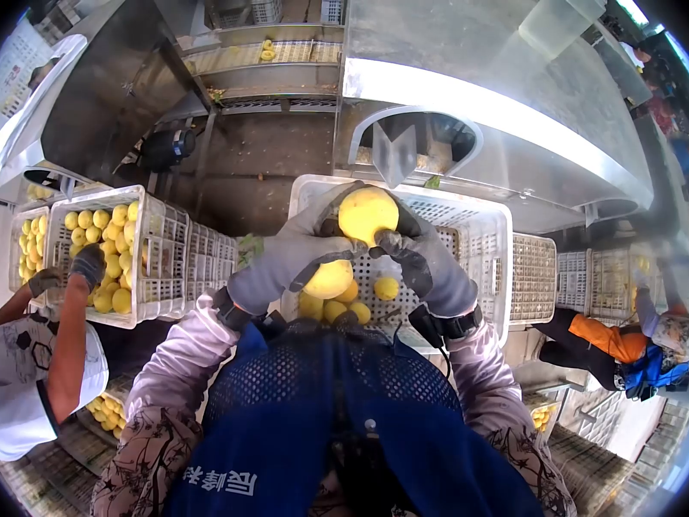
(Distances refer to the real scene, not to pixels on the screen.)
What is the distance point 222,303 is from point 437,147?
0.476 meters

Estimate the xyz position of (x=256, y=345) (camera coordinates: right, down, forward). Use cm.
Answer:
(-10.7, 10.5, 29.7)

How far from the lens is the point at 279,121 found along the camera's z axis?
5.078ft

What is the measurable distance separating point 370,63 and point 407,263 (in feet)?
0.809

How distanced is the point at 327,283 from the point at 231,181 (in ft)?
4.894

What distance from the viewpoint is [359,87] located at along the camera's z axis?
260 mm

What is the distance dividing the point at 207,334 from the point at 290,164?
1435 mm

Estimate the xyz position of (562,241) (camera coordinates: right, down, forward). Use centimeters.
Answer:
(128.8, -11.1, 116.1)

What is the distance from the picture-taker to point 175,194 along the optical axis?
1040 millimetres

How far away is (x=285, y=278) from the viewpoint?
0.983 feet

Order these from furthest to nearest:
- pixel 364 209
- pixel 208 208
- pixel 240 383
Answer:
pixel 208 208, pixel 364 209, pixel 240 383

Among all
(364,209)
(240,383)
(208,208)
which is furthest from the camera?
(208,208)

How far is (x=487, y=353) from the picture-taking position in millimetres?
312

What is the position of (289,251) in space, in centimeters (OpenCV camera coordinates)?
(-6.3, -0.8, 29.7)

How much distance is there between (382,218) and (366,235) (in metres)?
0.028

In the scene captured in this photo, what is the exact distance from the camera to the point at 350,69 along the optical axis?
0.811 ft

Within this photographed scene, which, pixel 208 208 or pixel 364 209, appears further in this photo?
pixel 208 208

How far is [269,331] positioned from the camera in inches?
12.04

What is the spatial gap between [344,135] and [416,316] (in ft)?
0.937

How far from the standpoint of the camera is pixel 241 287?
0.951 feet

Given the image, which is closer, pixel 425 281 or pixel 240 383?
pixel 240 383

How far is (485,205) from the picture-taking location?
0.578 metres
